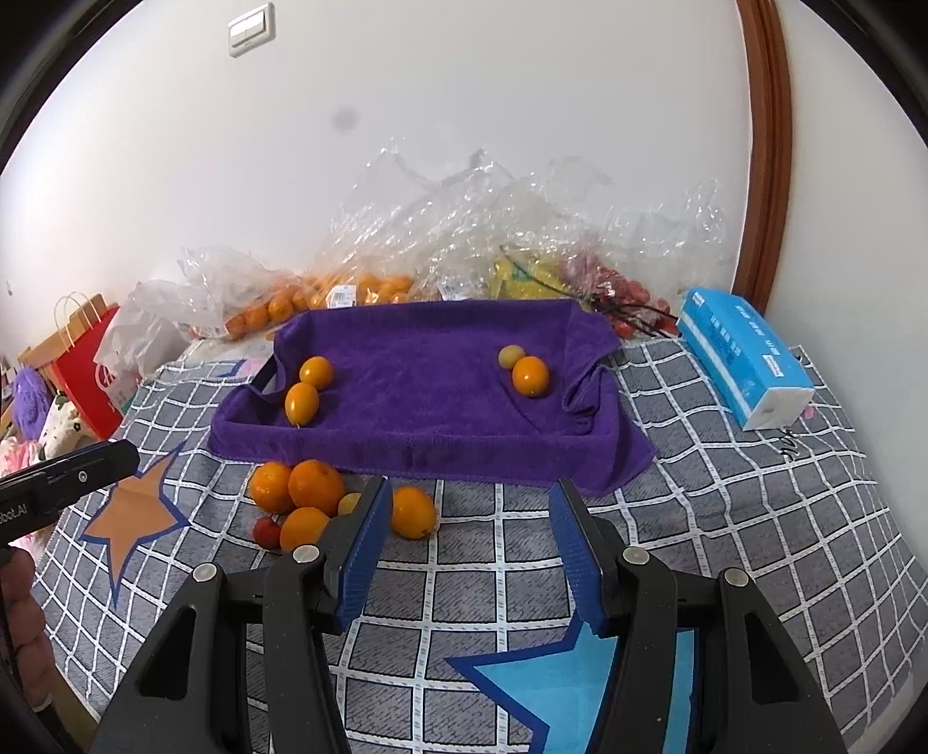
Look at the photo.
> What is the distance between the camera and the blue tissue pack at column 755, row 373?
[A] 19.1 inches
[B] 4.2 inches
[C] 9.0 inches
[C] 9.0 inches
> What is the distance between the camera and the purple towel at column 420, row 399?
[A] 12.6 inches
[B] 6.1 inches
[A] 12.6 inches
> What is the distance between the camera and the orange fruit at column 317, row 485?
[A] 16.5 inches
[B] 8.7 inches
[B] 8.7 inches
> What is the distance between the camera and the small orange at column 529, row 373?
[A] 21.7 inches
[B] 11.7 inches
[B] 11.7 inches
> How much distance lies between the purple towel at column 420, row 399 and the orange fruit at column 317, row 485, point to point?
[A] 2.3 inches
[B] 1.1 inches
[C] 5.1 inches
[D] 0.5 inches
[C] 5.1 inches
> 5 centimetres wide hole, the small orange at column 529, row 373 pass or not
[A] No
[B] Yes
[B] Yes
